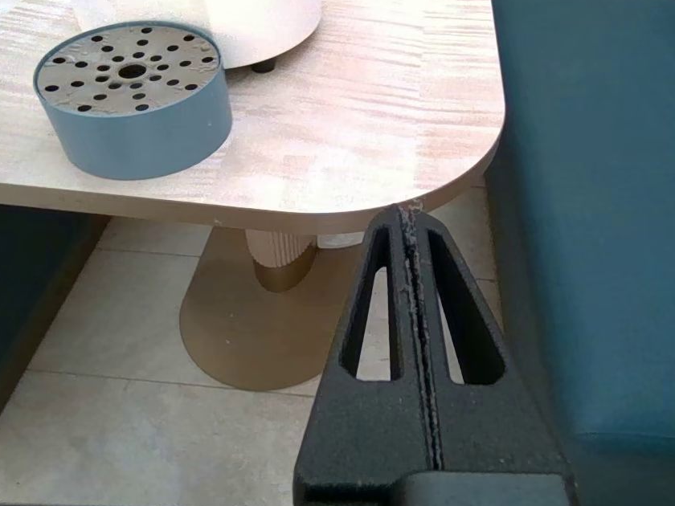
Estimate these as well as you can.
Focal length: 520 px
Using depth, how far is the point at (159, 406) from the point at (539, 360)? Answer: approx. 72.0 centimetres
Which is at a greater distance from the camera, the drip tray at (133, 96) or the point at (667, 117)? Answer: the point at (667, 117)
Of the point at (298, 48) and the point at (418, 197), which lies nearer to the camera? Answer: the point at (418, 197)
